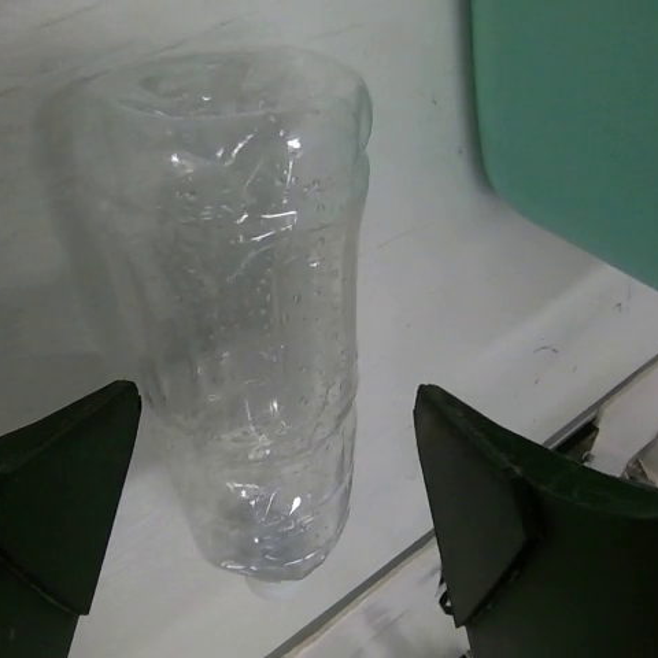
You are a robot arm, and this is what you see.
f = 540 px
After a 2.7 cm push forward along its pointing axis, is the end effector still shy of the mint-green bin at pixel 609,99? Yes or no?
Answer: yes
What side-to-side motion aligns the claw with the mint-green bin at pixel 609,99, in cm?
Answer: 9 cm right
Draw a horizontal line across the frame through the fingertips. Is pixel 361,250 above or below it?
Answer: above
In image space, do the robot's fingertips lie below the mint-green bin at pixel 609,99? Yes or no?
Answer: yes
